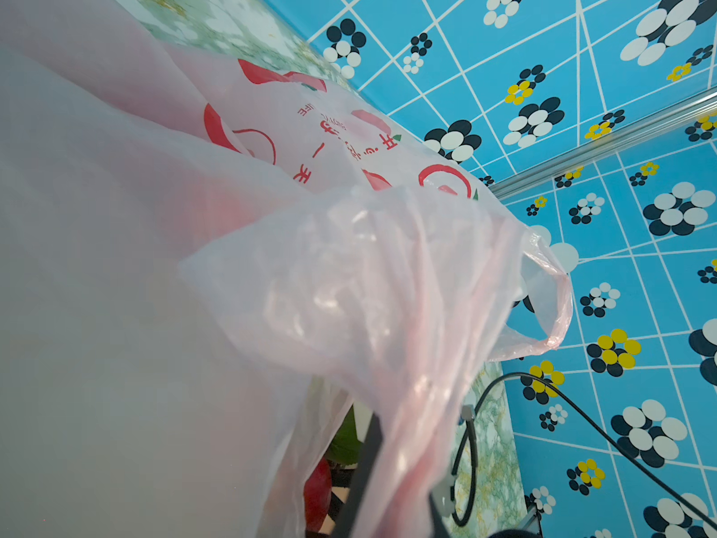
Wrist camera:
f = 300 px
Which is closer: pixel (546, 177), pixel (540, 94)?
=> That's pixel (540, 94).
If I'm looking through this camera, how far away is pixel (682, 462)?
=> Looks like 51.8 cm.
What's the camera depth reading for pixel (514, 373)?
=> Somewhere near 74.6 cm.
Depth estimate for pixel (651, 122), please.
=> It's about 60.2 cm away.
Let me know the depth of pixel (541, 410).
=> Estimated at 69.3 cm.
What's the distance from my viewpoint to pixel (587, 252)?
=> I'd say 67.6 cm.
